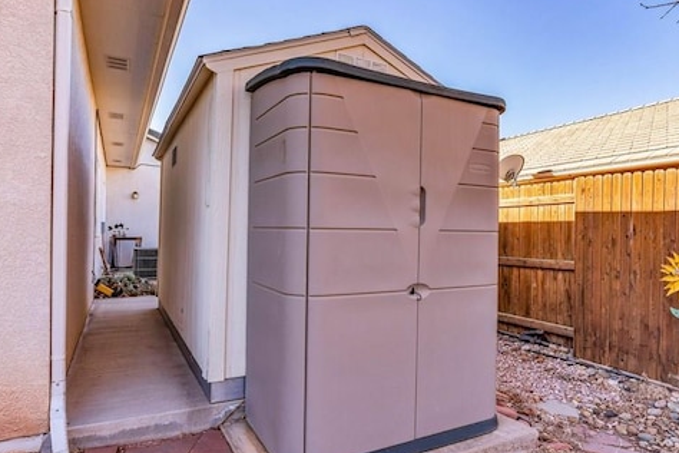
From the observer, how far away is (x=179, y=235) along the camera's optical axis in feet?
19.3

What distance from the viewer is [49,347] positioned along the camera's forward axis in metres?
3.01

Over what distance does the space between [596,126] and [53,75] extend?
32.3 ft

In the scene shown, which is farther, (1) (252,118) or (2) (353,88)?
(1) (252,118)

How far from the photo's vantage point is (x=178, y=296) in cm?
563

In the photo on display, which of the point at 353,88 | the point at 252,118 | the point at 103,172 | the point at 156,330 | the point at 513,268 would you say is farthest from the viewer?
the point at 103,172

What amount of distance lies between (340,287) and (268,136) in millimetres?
1179

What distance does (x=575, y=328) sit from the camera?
630cm

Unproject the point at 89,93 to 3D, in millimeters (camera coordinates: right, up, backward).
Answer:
(-3563, 1905, -6689)

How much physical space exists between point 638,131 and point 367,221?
694cm

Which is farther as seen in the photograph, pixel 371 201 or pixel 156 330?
pixel 156 330

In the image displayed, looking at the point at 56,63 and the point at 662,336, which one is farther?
the point at 662,336

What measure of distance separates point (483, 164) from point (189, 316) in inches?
129

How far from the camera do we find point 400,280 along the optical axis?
9.84 ft

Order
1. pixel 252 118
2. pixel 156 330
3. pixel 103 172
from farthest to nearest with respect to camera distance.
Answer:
pixel 103 172 → pixel 156 330 → pixel 252 118

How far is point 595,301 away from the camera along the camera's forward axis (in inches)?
236

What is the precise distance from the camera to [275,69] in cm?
293

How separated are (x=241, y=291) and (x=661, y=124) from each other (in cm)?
765

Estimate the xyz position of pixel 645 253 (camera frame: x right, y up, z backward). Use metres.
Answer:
(3.85, -0.33, -5.39)

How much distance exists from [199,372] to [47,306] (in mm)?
1397

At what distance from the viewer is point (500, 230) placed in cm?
788

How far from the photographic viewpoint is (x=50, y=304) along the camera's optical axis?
3.02 meters

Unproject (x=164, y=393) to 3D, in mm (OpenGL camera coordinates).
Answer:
(-1420, -1361, -3779)
